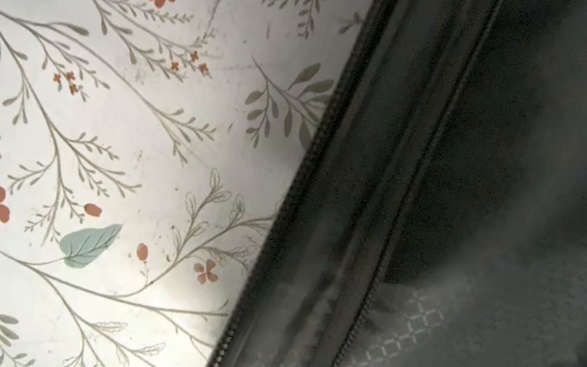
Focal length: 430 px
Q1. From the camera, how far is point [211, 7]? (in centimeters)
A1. 19.8cm

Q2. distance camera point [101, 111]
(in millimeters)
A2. 199mm

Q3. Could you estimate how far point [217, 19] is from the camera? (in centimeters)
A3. 19.9cm

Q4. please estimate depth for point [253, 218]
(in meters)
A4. 0.211m

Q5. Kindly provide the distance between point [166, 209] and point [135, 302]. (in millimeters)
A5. 48mm

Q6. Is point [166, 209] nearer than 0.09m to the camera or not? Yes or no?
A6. no

